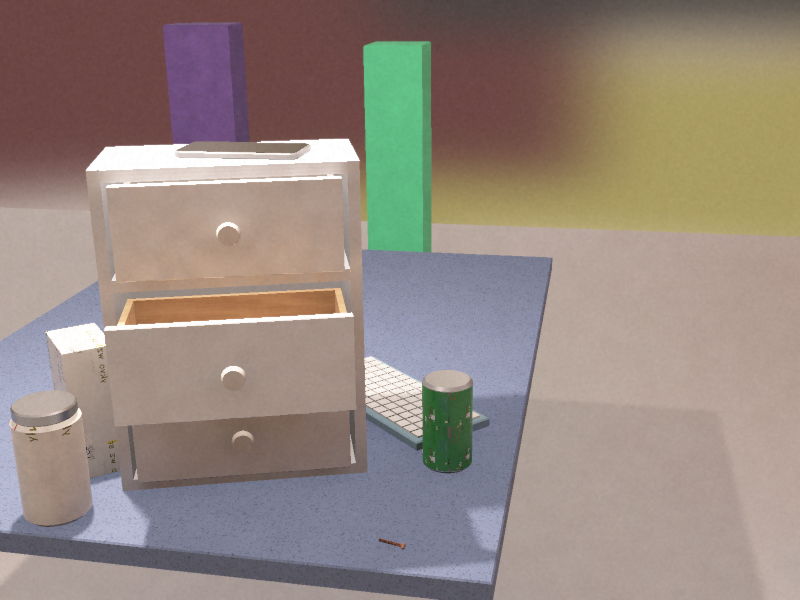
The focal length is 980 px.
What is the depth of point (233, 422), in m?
1.226
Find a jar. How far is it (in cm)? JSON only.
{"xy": [50, 458], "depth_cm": 113.6}
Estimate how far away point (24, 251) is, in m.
5.329
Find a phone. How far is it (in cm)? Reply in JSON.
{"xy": [243, 150], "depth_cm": 118.4}
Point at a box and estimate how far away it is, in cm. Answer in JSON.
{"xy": [90, 388], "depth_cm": 124.7}
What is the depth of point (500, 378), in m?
1.575
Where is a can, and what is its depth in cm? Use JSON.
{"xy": [447, 421], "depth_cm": 125.3}
